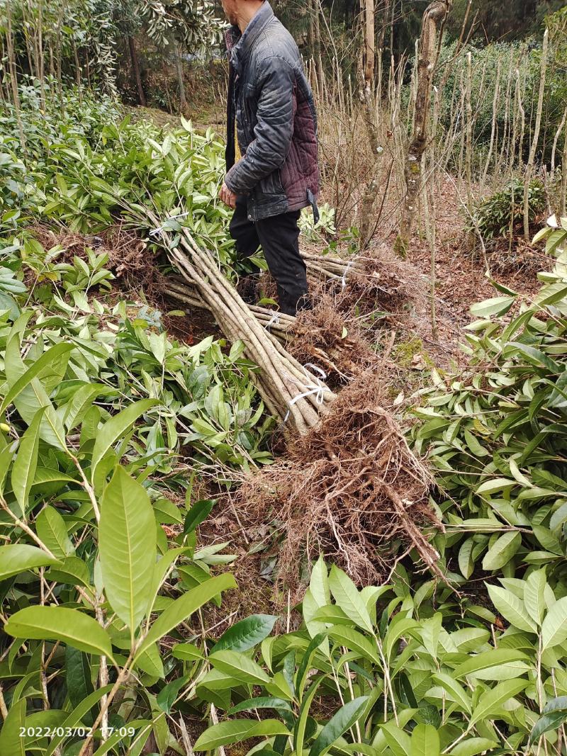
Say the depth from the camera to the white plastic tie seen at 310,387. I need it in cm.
176
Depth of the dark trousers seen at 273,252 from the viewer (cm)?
233
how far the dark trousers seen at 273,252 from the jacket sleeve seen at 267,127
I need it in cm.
47
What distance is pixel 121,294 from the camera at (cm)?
230
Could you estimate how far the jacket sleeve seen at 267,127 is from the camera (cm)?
209
